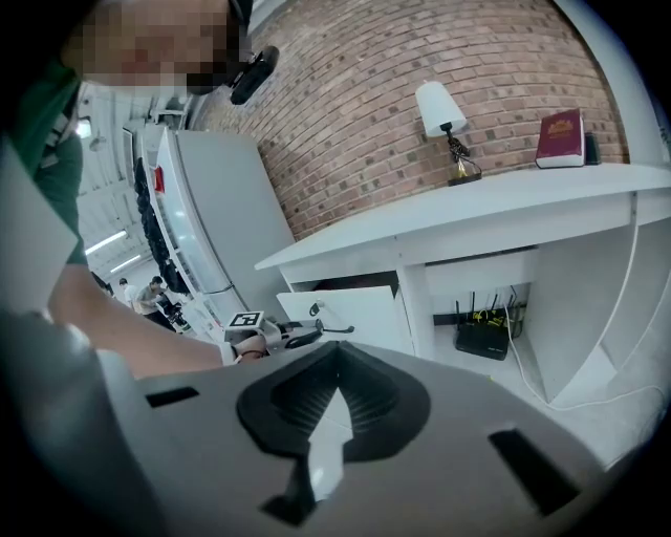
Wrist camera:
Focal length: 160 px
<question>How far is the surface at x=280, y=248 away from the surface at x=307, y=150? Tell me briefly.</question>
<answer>About 57.4 centimeters, straight-line.</answer>
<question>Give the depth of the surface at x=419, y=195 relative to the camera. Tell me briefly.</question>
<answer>Around 56.1 centimeters.</answer>
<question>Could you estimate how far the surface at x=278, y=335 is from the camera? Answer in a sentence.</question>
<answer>The depth is 25.1 centimeters.</answer>
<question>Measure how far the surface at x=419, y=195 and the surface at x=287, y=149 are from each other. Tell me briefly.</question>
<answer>About 78.5 centimeters, straight-line.</answer>
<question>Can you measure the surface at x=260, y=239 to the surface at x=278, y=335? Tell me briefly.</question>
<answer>Estimated: 66.3 centimeters.</answer>
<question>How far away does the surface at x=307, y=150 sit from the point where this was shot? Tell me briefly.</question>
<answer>Looks like 75.6 centimeters.</answer>
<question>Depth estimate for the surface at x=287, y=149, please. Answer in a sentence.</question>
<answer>I'd say 79.9 centimeters.</answer>
